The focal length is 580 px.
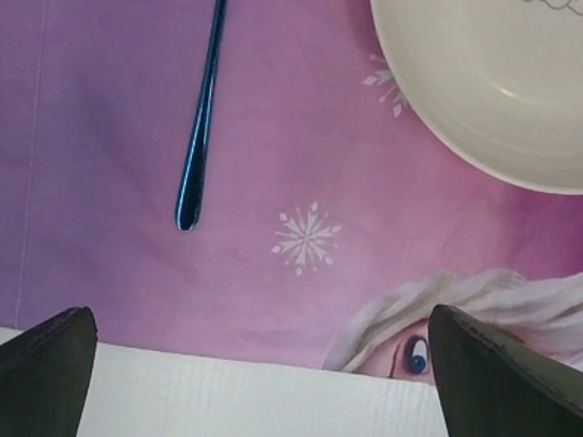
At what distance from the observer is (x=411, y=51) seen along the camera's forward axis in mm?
274

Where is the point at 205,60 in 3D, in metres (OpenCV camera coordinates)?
(-0.039, -0.072, 0.266)

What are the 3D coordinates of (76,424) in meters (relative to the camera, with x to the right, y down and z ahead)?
(-0.050, 0.048, 0.131)

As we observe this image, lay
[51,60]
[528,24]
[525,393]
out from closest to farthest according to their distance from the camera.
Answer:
[525,393], [51,60], [528,24]

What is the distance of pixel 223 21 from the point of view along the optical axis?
0.865 ft

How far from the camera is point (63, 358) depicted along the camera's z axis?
0.123 meters

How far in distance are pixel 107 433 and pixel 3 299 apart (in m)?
0.088

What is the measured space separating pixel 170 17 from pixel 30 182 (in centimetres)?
10.0

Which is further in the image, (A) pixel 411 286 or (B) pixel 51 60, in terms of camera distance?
(A) pixel 411 286

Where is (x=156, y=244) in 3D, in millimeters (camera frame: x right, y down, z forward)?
(-65, 13, 278)

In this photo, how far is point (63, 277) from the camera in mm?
275

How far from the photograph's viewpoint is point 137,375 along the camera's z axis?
11.43 inches

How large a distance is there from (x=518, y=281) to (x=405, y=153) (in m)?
0.091

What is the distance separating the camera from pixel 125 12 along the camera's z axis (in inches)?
10.16

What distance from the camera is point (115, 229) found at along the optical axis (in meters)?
0.275

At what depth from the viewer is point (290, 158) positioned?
0.279 metres

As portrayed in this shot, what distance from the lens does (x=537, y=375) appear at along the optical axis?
98 mm

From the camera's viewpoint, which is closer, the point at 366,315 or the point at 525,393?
the point at 525,393

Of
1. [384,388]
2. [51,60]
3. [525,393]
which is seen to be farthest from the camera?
[384,388]

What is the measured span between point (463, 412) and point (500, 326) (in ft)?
0.640

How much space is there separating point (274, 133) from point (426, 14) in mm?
87

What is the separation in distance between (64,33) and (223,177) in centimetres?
9.6
